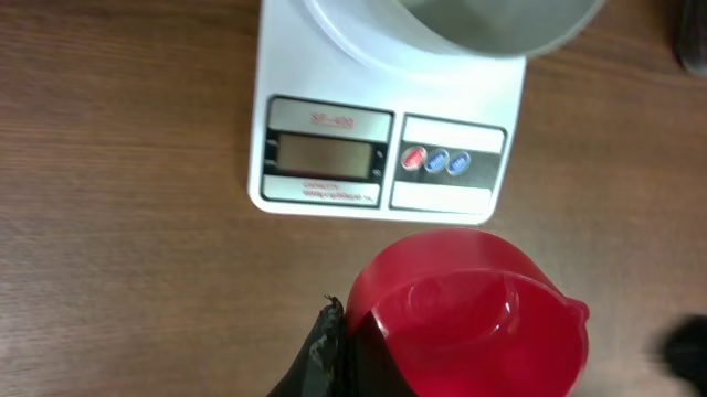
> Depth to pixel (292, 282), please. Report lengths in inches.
About 8.6in.
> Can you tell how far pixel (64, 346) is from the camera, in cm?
19.2cm, roughly.
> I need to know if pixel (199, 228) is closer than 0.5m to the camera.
Yes.
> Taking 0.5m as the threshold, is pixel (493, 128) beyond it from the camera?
No.
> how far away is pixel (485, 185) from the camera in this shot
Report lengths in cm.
It's about 22.3cm away.
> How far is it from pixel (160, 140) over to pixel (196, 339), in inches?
It comes to 4.6in.
